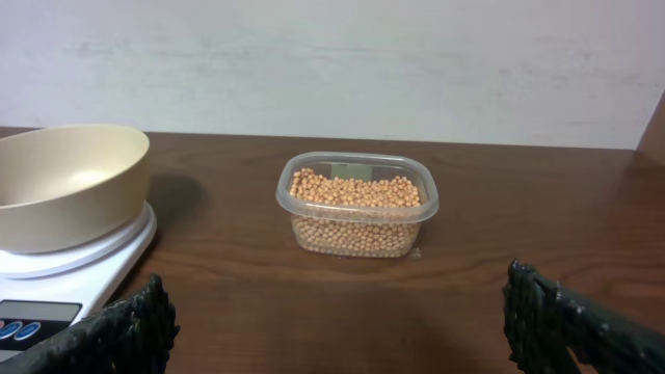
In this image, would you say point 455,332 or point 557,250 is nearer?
point 455,332

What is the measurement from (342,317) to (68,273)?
9.47 inches

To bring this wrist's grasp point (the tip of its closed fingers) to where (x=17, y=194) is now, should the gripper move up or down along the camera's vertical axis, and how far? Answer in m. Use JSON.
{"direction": "up", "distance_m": 0.025}

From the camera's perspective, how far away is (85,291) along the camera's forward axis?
0.28m

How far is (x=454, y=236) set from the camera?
1.265 feet

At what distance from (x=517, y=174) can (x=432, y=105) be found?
17.8 centimetres

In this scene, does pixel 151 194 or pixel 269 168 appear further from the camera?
pixel 269 168

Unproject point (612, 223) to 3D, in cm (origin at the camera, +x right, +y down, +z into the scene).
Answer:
(35.1, 4.8, 41.4)

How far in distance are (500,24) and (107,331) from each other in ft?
2.01

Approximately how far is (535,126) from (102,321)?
0.69 metres

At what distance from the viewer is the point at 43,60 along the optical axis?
561 millimetres

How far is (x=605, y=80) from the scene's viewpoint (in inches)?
21.95

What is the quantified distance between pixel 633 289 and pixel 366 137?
41.7cm

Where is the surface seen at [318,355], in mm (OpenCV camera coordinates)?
(-8, 131, 258)

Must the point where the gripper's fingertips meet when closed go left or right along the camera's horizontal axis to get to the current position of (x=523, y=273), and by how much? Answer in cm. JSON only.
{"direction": "right", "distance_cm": 5.0}

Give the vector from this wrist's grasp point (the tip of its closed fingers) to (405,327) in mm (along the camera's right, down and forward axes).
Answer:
(64, 84, 186)

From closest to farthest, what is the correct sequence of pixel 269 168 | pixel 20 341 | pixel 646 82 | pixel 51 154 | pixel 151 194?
1. pixel 20 341
2. pixel 51 154
3. pixel 151 194
4. pixel 269 168
5. pixel 646 82

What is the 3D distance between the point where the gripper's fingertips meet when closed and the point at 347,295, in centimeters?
22.4

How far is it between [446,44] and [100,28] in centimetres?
55.2

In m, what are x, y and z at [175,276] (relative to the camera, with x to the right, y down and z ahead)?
(-0.148, 0.088, 0.322)

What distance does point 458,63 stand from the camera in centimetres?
54.9

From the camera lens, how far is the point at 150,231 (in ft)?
1.15

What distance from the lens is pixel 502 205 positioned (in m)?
0.45

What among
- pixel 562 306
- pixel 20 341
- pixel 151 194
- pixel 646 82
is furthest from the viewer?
pixel 646 82

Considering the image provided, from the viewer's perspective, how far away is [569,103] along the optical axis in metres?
0.58

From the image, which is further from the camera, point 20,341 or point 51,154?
point 51,154

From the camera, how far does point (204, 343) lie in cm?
26.5
